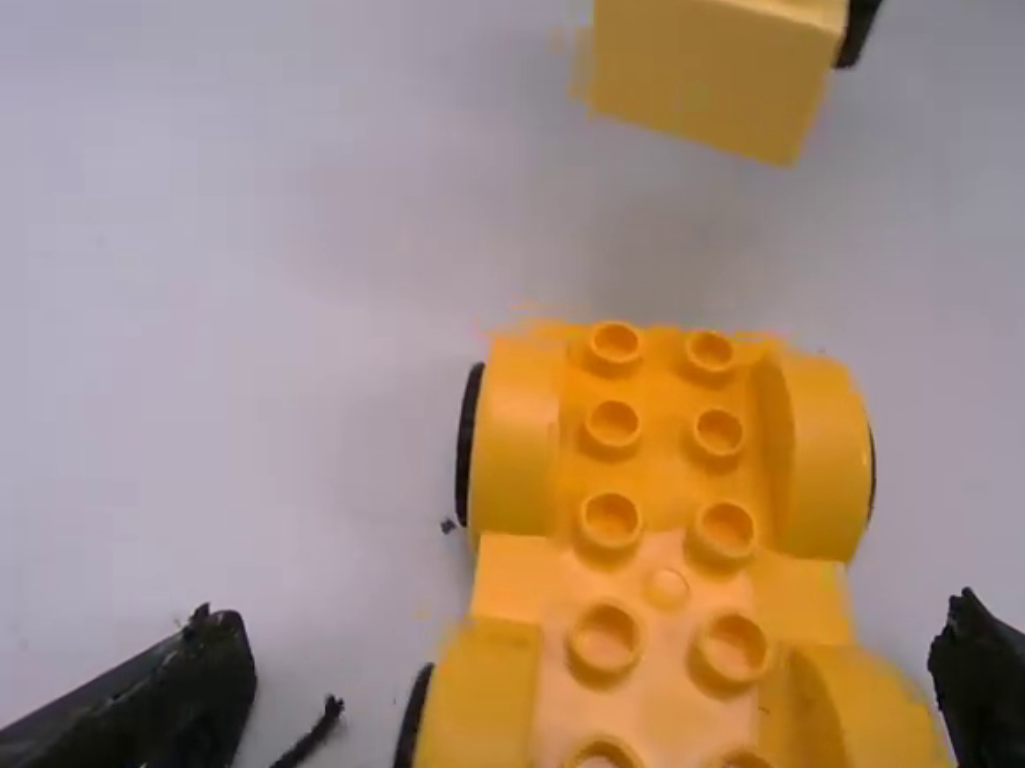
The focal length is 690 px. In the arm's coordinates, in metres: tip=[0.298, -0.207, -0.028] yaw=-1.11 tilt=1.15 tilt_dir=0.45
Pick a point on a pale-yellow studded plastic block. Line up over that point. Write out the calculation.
Pale-yellow studded plastic block: at (716, 57)
Going straight down, the gripper lands at: (584, 650)
Gap right in the picture ≈ 0.017 m
Gap up in the picture ≈ 0.056 m
Picture right, in the arm's axes = (cos(yaw), sin(yaw)) = (cos(-1.11), sin(-1.11)) = (0.445, -0.896)
Picture up, in the arm's axes = (-sin(yaw), cos(yaw)) = (0.896, 0.445)
Move = gap right × picture right + gap up × picture up = 0.017 × (0.445, -0.896) + 0.056 × (0.896, 0.445) = (0.058, 0.010) m
New position = tip + move = (0.298, -0.207) + (0.058, 0.010) = (0.356, -0.197) m
Distance to move = √(0.058² + 0.010²) = 0.059 m
Lined up before the move (within 0.02 m)? 0.059 ≥ 0.02, so no
